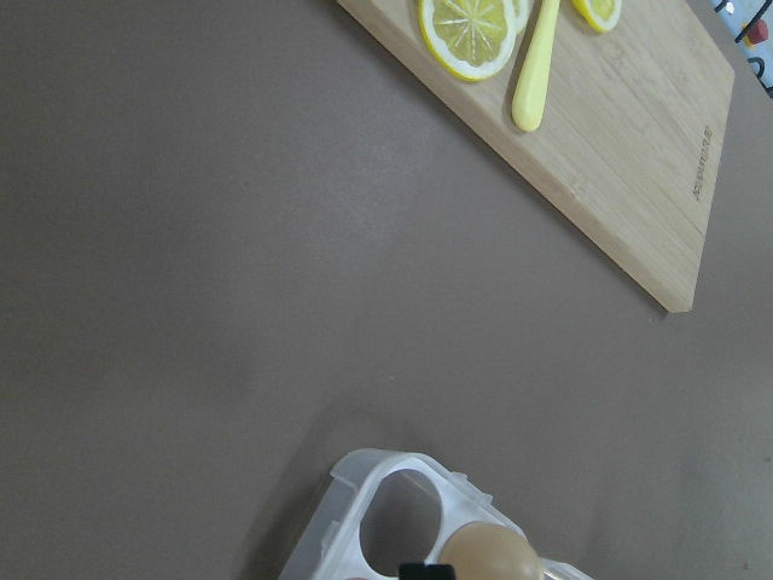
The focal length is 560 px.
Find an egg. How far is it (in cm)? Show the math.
Position in the image: (484, 550)
Opposite edges: (441, 551), (534, 551)
Size in the image = 534 - 441 = 93 px
Actual size ≈ 3.9 cm
Depth = focal length * actual size / size in the image = 560 * 3.9 / 93 = 23.5 cm
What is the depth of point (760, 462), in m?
0.484
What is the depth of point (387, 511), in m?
0.260
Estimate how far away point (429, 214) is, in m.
0.297
